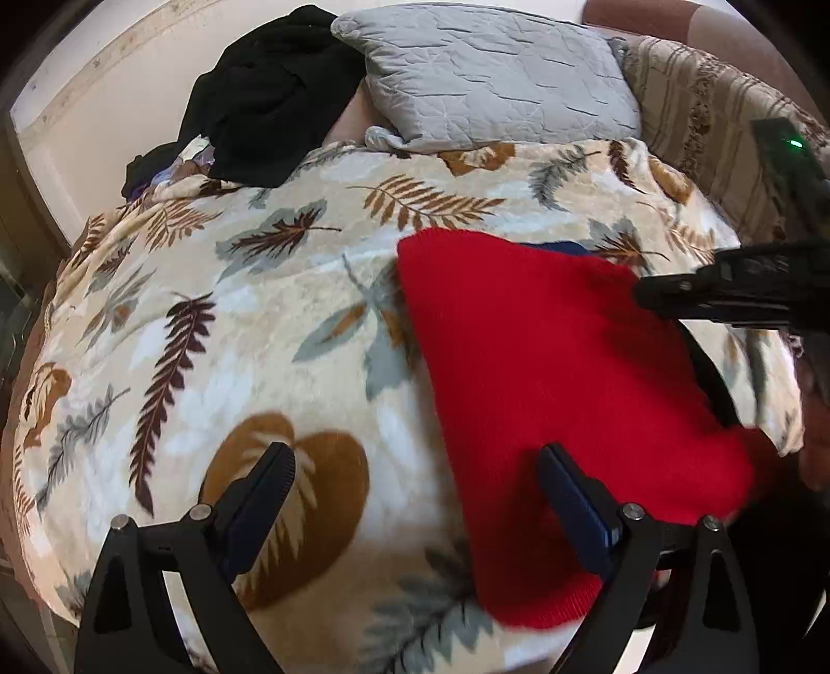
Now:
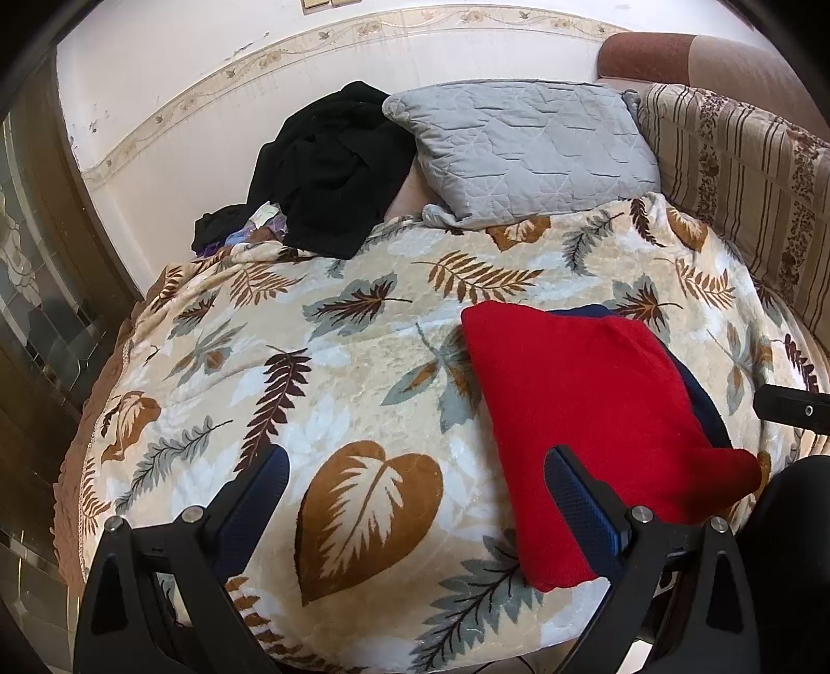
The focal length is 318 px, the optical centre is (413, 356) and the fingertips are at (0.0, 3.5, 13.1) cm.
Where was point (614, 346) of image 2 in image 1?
[596, 295]
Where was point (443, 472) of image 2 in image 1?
[369, 459]
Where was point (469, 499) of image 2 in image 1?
[405, 498]
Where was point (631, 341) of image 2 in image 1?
[622, 288]
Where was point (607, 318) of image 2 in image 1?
[586, 258]
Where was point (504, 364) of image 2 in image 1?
[452, 307]
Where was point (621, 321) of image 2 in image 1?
[603, 264]
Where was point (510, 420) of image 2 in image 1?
[460, 385]
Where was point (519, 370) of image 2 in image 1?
[473, 316]
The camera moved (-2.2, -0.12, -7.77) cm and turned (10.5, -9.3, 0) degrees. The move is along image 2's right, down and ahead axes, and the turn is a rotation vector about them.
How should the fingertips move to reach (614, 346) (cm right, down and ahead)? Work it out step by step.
Same point in image 1: (596, 295)
Lens distortion: too large to triangulate
Estimated depth ~ 24.7 cm
Right of the camera ~ 18.2 cm
Down from the camera ~ -0.9 cm
Offset = (right, down, depth) - fingertips = (18.2, -0.9, 24.7) - (0.0, 3.5, 13.1) = (18.2, -4.4, 11.6) cm
Is that point where the fingertips would close? no
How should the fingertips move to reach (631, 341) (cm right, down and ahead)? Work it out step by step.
Same point in image 1: (622, 288)
Lens distortion: too large to triangulate
Estimated depth ~ 24.5 cm
Right of the camera ~ 20.3 cm
Down from the camera ~ -1.4 cm
Offset = (right, down, depth) - fingertips = (20.3, -1.4, 24.5) - (0.0, 3.5, 13.1) = (20.3, -4.9, 11.4) cm
Is that point where the fingertips would close? no
